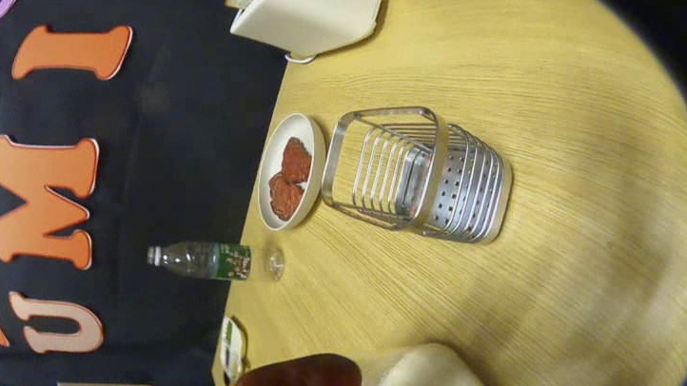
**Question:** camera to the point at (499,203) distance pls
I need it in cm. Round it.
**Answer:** The point at (499,203) sits about 20 cm away.

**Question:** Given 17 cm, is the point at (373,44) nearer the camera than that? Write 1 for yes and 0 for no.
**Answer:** 0

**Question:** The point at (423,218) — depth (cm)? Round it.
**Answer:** The camera is 16 cm from the point at (423,218).

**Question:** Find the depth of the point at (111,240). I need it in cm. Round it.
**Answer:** 60 cm.

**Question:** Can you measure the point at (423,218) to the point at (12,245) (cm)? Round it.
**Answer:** Around 94 cm, point to point.

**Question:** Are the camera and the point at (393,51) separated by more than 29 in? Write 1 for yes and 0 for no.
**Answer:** 0

